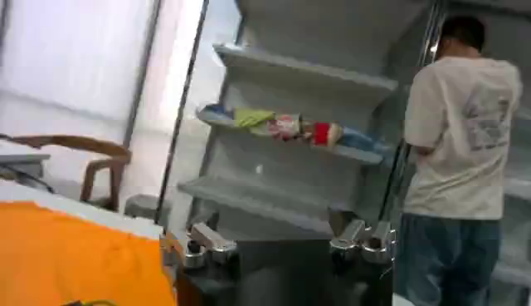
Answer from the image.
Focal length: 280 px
<question>For this image, determine the depth of the fabric at x=449, y=248.</question>
<answer>0.970 m</answer>
<question>Work out how far the T-shirt at x=465, y=95 is from the camera's viewpoint.</question>
<answer>0.955 m</answer>
<question>Length of the T-shirt at x=465, y=95 (longest side)?</question>
<answer>0.573 m</answer>
